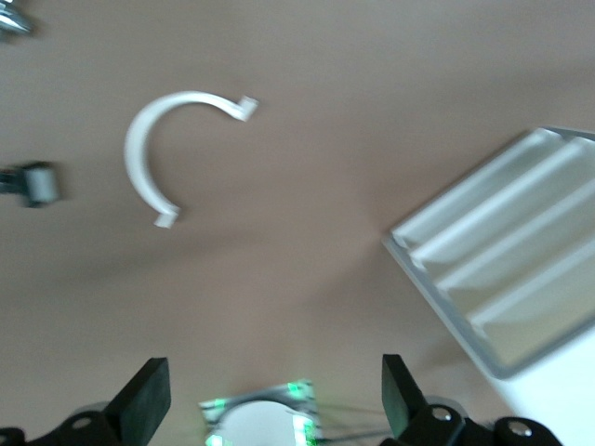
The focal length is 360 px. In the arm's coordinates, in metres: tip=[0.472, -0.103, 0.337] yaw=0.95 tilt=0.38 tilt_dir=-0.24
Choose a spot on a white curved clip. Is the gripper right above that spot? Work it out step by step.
White curved clip: pixel (135, 148)
Going straight down, the gripper lands at: (252, 165)
Offset right in the picture ≈ -0.137 m
Offset up in the picture ≈ 0.034 m
Picture right, in the arm's axes = (cos(yaw), sin(yaw)) = (cos(0.95), sin(0.95)) = (0.582, 0.813)
Picture up, in the arm's axes = (-sin(yaw), cos(yaw)) = (-0.813, 0.582)
Move = offset right · picture right + offset up · picture up = -0.137 · (0.582, 0.813) + 0.034 · (-0.813, 0.582) = (-0.107, -0.092) m
Target = tip + move = (0.472, -0.103) + (-0.107, -0.092) = (0.365, -0.195) m
Distance to move = √((-0.107)² + (-0.092)²) = 0.141 m
Lined up (within 0.02 m)? 0.141 ≥ 0.02, so no
